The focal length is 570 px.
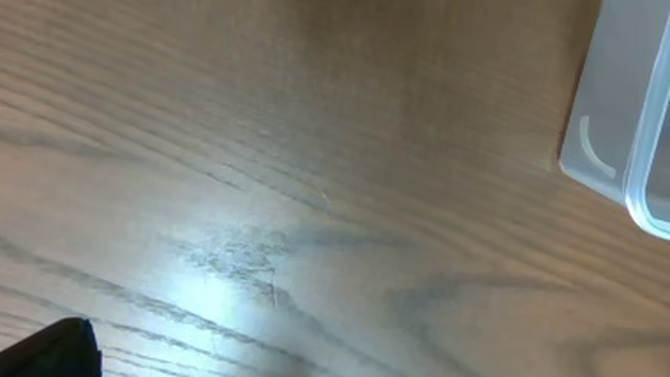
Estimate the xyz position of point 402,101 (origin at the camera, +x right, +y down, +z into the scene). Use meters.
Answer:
(0.037, -0.047, 0.302)

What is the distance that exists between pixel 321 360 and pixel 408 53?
0.567 ft

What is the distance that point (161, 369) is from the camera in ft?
1.050

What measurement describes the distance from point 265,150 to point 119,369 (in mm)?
136

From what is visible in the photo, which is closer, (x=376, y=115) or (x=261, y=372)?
(x=376, y=115)

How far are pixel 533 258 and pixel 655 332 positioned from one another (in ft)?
0.312

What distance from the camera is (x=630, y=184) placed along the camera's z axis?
8.77 inches

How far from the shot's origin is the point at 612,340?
1.094 feet

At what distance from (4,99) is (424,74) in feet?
0.675

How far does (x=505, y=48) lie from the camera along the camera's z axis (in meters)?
0.299

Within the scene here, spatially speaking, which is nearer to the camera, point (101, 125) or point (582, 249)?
point (101, 125)

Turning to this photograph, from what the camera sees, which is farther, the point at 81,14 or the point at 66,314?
the point at 66,314

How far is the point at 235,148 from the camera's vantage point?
0.302 m

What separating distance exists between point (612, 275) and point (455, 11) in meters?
0.180

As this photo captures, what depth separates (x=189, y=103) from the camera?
0.973 feet

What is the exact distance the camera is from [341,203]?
31.0 centimetres

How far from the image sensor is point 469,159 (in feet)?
1.014

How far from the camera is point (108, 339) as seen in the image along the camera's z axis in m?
0.316

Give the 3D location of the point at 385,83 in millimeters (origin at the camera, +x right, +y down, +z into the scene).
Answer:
(27, -56, 300)

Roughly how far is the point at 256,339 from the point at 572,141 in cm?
20.1

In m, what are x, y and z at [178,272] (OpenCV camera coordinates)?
(-0.079, 0.042, 0.311)
